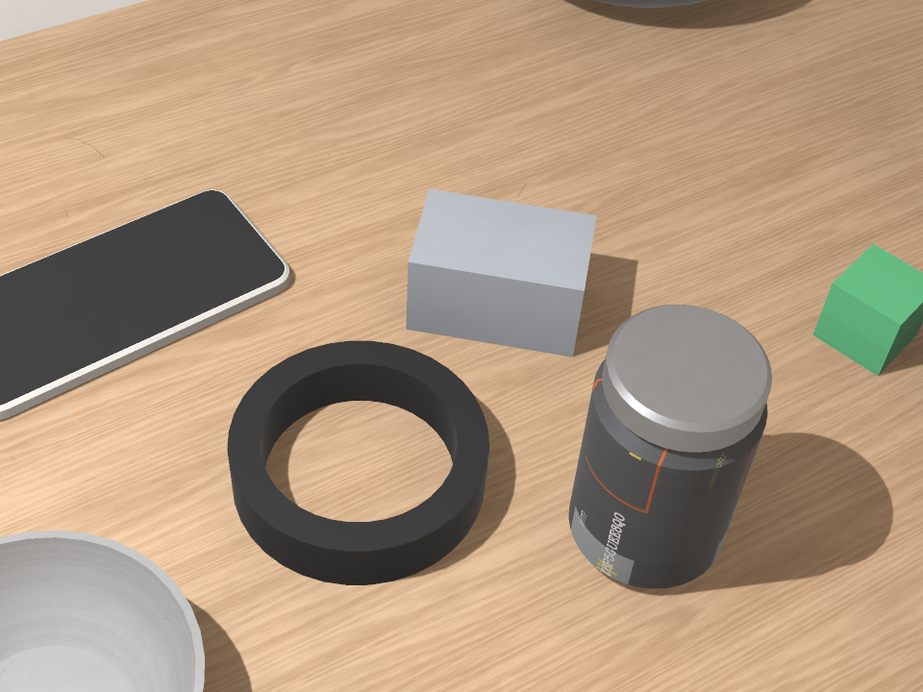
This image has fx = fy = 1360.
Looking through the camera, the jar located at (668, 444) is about 0.449m away.
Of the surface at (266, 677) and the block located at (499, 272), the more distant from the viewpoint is the block located at (499, 272).
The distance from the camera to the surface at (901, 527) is 0.543m.
